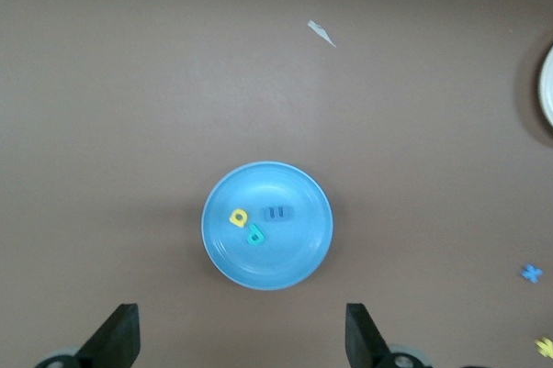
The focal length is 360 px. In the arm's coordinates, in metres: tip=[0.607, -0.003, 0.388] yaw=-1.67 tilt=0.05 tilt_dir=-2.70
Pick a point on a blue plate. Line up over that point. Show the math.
Blue plate: at (290, 256)
Spot straight below the gripper: (252, 185)
Gap right in the picture ≈ 0.058 m
Gap up in the picture ≈ -0.114 m
Picture right, in the arm's axes = (cos(yaw), sin(yaw)) = (cos(-1.67), sin(-1.67)) = (-0.099, -0.995)
Picture up, in the arm's axes = (-sin(yaw), cos(yaw)) = (0.995, -0.099)
Move = gap right · picture right + gap up · picture up = 0.058 · (-0.099, -0.995) + (-0.114) · (0.995, -0.099) = (-0.119, -0.046) m
Target = tip + move = (0.607, -0.003) + (-0.119, -0.046) = (0.488, -0.049) m
Distance to move = √((-0.119)² + (-0.046)²) = 0.128 m
Lined up already (within 0.02 m)? 0.128 ≥ 0.02, so no
